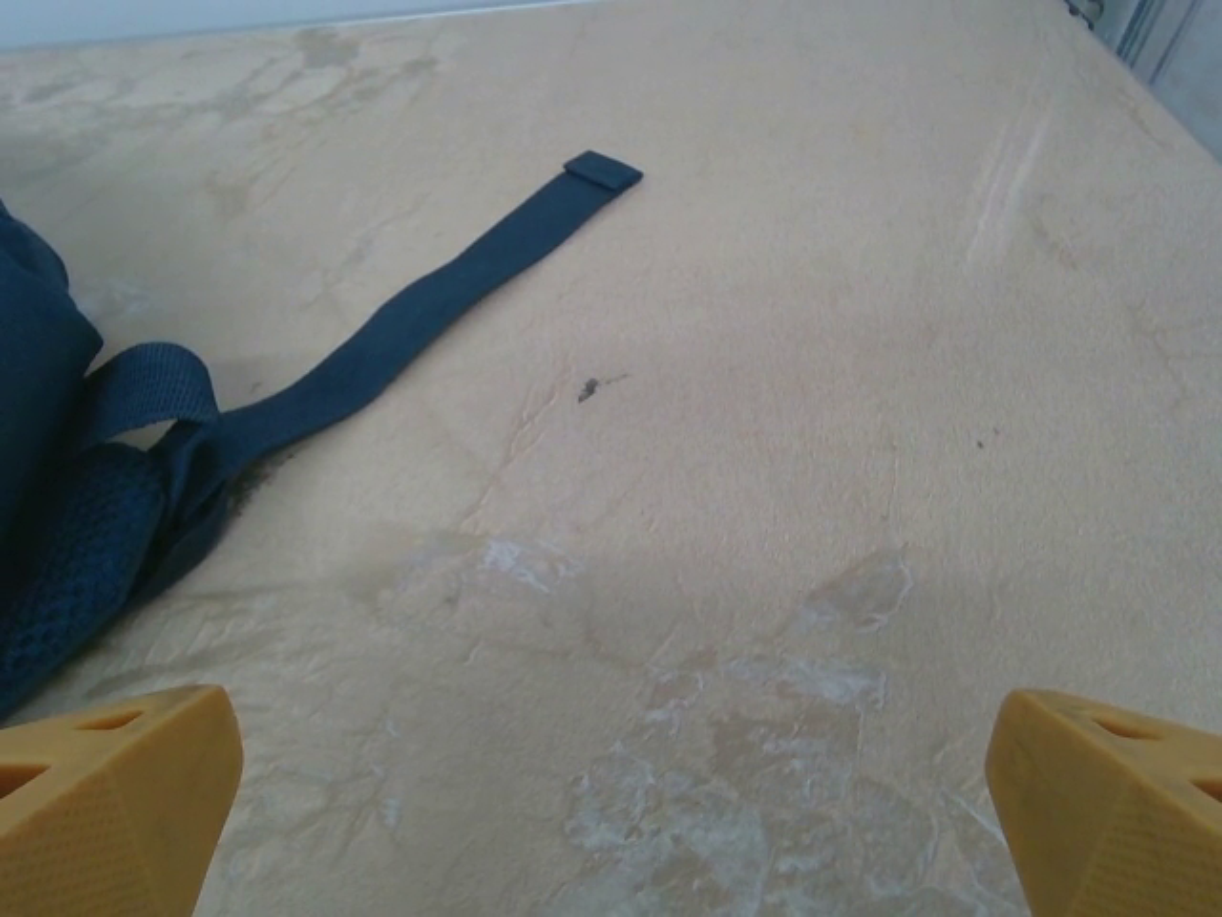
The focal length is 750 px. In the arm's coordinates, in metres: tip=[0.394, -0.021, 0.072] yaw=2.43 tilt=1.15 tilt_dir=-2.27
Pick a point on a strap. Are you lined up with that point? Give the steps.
Strap: at (125, 516)
Spot straight below the gripper: (625, 835)
Error right in the image ≈ -0.106 m
Error up in the image ≈ 0.057 m
Image right, in the arm's axes = (cos(yaw), sin(yaw)) = (cos(2.43), sin(2.43)) = (-0.757, 0.653)
Image up, in the arm's axes = (-sin(yaw), cos(yaw)) = (-0.653, -0.757)
Move = error right * image right + error up * image up = -0.106 * (-0.757, 0.653) + 0.057 * (-0.653, -0.757) = (0.043, -0.112) m
Target = tip + move = (0.394, -0.021) + (0.043, -0.112) = (0.437, -0.133) m
Distance to move = sqrt(0.043^2 + (-0.112)^2) = 0.120 m
Lined up (within 0.02 m)? 0.120 >= 0.02, so no
